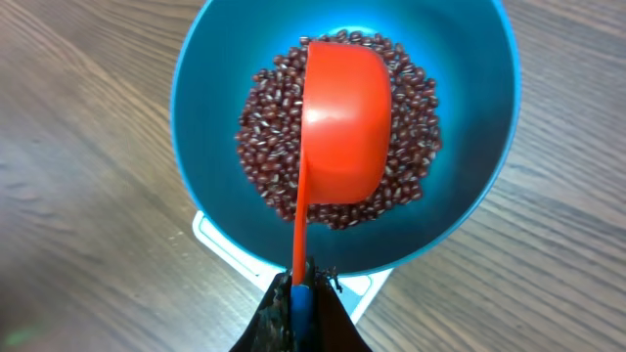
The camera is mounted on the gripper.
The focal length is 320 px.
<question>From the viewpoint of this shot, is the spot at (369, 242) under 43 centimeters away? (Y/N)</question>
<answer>Y</answer>
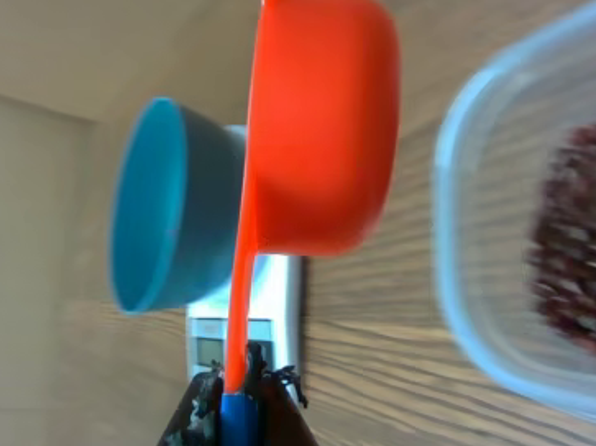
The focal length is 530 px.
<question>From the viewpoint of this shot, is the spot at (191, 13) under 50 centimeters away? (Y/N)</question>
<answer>N</answer>
